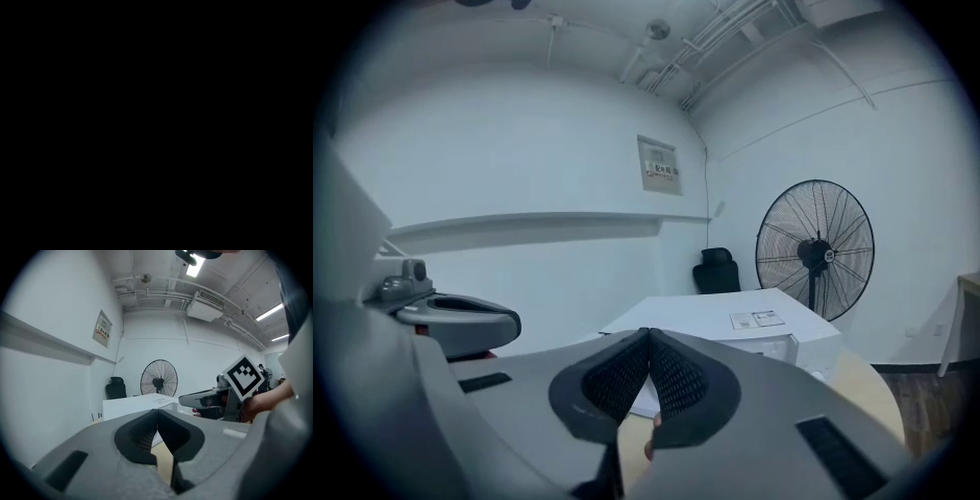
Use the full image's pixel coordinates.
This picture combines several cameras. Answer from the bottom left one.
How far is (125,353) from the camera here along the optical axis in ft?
5.522

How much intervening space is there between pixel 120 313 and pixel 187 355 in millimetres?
2054

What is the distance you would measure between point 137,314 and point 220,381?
245.1cm

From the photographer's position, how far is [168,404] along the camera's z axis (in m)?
0.396

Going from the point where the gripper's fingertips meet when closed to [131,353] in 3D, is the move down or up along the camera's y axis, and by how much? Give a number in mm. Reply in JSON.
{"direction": "up", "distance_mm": 531}

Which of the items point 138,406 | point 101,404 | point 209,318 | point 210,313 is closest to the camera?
point 138,406

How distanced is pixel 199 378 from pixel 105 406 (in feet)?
6.746

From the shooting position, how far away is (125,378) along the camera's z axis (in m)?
1.650

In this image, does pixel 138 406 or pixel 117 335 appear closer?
pixel 138 406

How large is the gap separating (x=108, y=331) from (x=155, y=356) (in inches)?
45.49

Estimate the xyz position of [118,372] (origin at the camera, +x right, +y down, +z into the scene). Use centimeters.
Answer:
(-91.0, -2.9, 163.7)

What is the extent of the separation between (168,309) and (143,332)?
106.2 cm

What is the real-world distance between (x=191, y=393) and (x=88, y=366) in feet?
7.268

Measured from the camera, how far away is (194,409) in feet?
0.599

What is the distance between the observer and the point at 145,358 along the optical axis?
67.71 inches

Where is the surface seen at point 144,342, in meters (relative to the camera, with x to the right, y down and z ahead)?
(-0.310, -0.756, 1.736)

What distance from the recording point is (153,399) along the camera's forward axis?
18.50 inches

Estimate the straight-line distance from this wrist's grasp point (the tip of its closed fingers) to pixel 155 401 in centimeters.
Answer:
33.7

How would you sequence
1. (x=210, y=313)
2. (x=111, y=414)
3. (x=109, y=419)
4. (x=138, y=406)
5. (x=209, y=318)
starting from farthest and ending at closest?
1. (x=209, y=318)
2. (x=210, y=313)
3. (x=138, y=406)
4. (x=111, y=414)
5. (x=109, y=419)

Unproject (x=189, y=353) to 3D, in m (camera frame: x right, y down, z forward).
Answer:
(0.867, -0.524, 1.826)

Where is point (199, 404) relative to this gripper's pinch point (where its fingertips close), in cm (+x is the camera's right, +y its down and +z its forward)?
(8.8, 1.6, 3.5)

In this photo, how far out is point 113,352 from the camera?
1.406m

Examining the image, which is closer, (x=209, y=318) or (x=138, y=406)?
(x=138, y=406)

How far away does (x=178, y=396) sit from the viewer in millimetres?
1744

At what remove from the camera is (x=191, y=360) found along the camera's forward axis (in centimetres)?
182.4

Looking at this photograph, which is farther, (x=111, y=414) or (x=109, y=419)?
(x=111, y=414)

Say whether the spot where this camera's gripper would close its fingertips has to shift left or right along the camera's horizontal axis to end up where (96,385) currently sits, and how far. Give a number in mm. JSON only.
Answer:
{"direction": "left", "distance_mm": 956}
